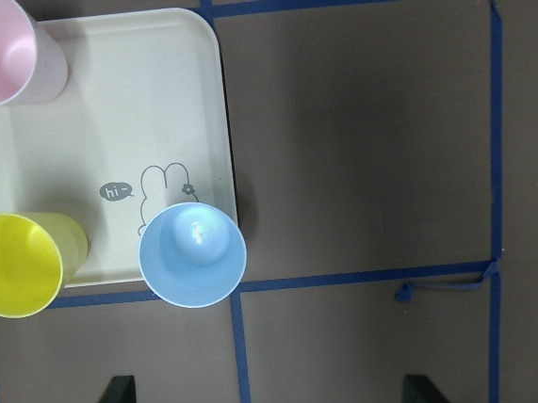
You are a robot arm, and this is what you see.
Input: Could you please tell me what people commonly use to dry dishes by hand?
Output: A tea towel
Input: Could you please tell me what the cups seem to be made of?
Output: Plastic, it seems
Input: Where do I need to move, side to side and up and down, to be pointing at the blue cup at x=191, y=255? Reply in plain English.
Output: Needs 5.3cm left and 1.1cm up to point at the blue cup at x=191, y=255.
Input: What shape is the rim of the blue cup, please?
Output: The rim of the blue cup is round.
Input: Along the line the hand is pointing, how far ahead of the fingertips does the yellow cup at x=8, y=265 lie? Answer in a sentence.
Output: That'd be 19.0cm.
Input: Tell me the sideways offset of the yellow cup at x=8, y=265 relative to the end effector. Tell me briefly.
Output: Something like 19.7cm left.
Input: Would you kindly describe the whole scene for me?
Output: A pale tray with a simple bunny drawing and a small "hi" speech bubble lies on a dull brownish-grey surface marked with lines of blue tape. Pink, yellow and light blue cups are on or around the tray. The area to the right is mostly empty, apart from the tape and a loose twisted bit of it.
